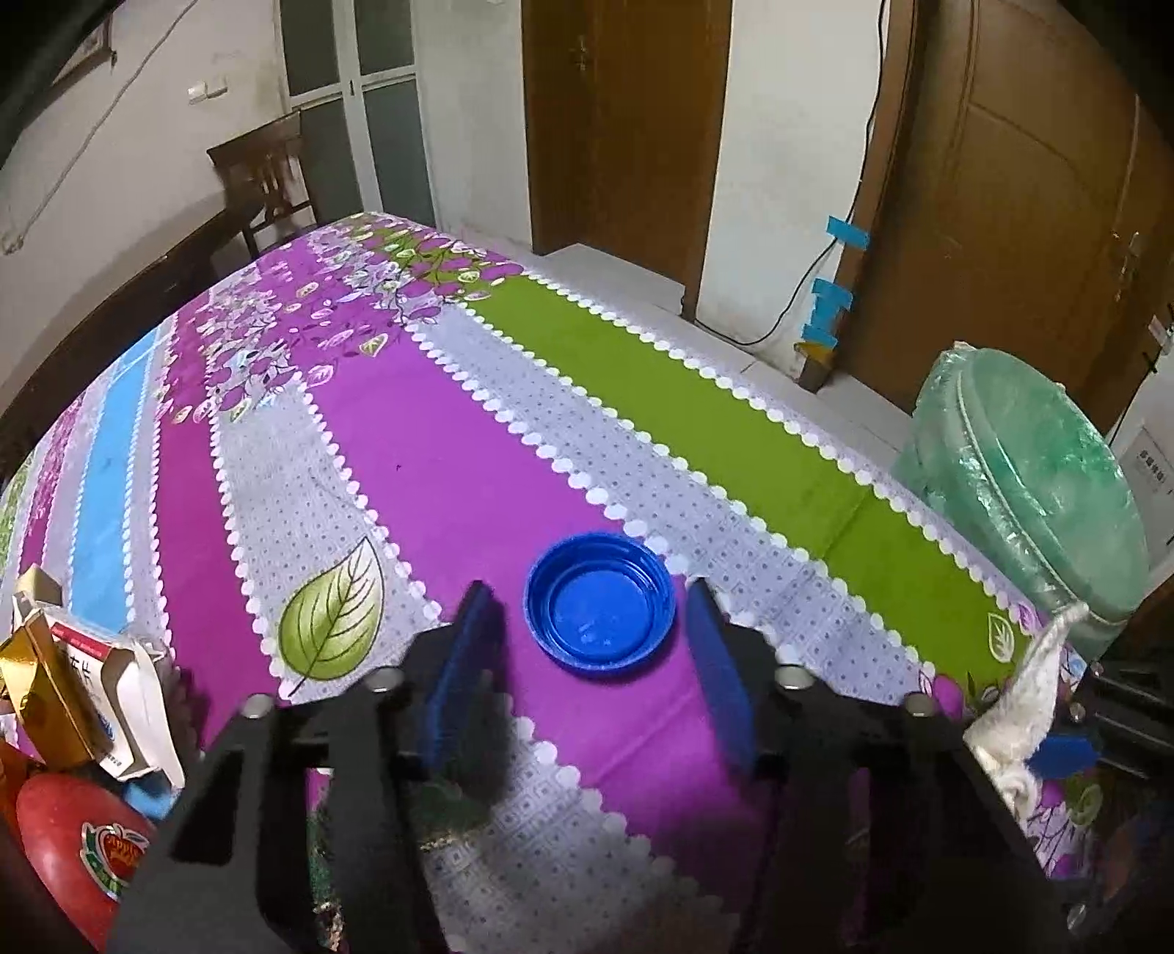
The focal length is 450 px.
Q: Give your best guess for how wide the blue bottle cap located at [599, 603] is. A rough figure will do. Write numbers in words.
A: four centimetres
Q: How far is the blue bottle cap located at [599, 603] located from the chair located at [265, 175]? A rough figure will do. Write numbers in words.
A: two hundred eight centimetres
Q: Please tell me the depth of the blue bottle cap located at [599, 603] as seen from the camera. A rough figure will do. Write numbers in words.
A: twelve centimetres
